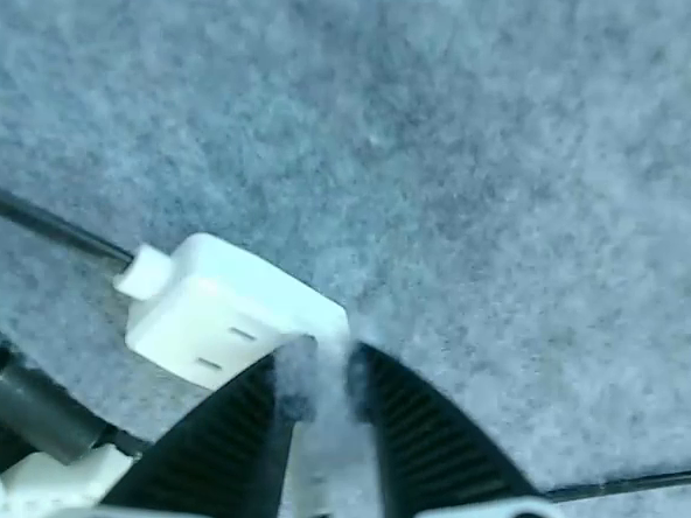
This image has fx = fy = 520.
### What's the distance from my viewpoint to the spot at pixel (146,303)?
Looks like 126 mm.

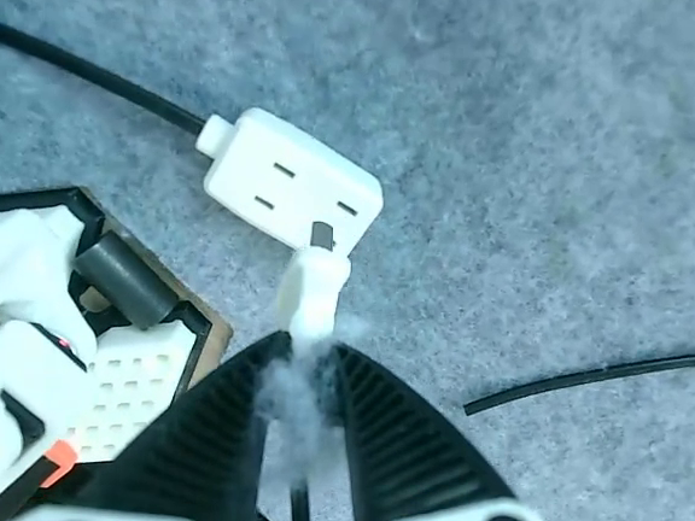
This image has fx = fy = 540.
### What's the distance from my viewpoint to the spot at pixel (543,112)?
Looks like 166 mm.

